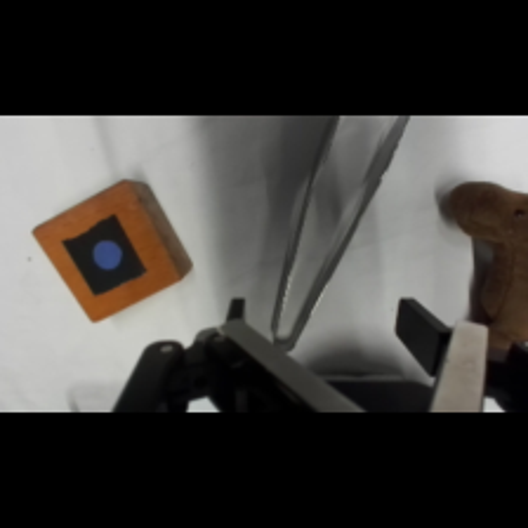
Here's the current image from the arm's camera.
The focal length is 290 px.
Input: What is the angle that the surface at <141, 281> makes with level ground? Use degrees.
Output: 1 degree
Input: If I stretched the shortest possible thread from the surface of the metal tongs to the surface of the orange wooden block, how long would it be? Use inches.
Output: 3.3 in
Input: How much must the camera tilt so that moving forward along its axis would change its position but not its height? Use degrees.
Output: 79 degrees
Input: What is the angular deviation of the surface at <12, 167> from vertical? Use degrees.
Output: 90 degrees
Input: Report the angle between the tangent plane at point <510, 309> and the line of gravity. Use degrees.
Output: 44 degrees
